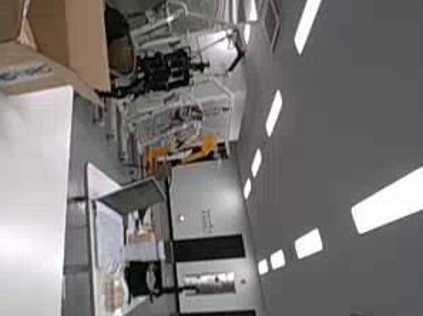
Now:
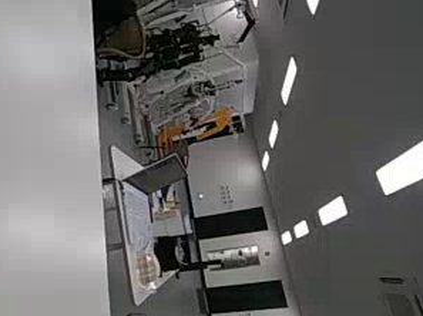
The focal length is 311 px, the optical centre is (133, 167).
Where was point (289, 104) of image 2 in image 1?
[273, 136]
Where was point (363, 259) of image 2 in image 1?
[336, 295]
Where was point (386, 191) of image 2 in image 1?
[360, 229]
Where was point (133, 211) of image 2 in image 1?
[104, 232]
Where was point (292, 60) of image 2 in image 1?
[278, 93]
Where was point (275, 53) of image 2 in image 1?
[262, 86]
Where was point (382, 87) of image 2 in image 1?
[360, 128]
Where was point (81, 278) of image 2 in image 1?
[27, 309]
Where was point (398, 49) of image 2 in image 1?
[375, 93]
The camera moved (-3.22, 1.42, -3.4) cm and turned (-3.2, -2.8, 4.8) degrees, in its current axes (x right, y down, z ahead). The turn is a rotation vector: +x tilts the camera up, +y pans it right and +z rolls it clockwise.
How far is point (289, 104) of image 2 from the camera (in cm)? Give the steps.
Same point in image 1: (273, 136)
Lens distortion: small
With the camera's turn undone = (273, 136) rotated by (3.2, 2.8, -4.8) degrees = (289, 105)
Disparity in y = 105 - 104 = 1 px, too small to triangulate
Depth by eye: about 593.3 cm
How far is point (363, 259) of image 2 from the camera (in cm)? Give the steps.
Same point in image 1: (336, 295)
Lens distortion: small
With the camera's turn undone = (336, 295) rotated by (3.2, 2.8, -4.8) degrees = (364, 261)
Disparity in y = 261 - 259 = 2 px, too small to triangulate
Depth by eye: about 403.2 cm
